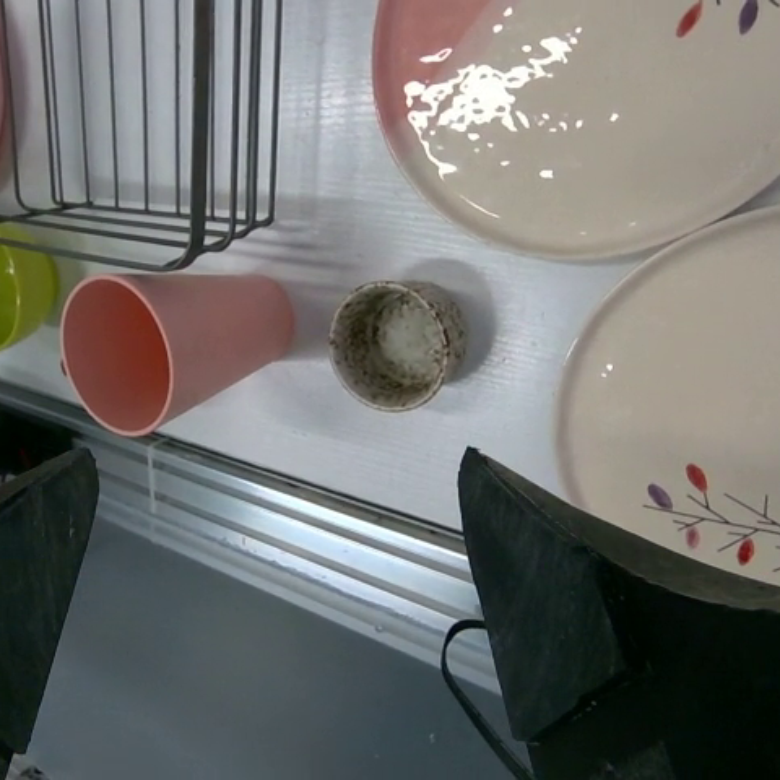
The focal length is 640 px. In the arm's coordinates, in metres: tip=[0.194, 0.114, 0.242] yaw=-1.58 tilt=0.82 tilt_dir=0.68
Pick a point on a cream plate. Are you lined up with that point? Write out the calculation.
Cream plate: at (571, 129)
Where the gripper would land if lowered vertically: (544, 320)
Error right in the picture ≈ 0.005 m
Error up in the picture ≈ 0.094 m
Picture right, in the arm's axes = (cos(yaw), sin(yaw)) = (cos(-1.58), sin(-1.58)) = (-0.009, -1.000)
Picture up, in the arm's axes = (-sin(yaw), cos(yaw)) = (1.000, -0.009)
Move = error right * picture right + error up * picture up = 0.005 * (-0.009, -1.000) + 0.094 * (1.000, -0.009) = (0.094, -0.006) m
New position = tip + move = (0.194, 0.114) + (0.094, -0.006) = (0.288, 0.108) m
Length of the move = sqrt(0.094^2 + (-0.006)^2) = 0.094 m
Lined up (within 0.02 m)? 0.094 >= 0.02, so no
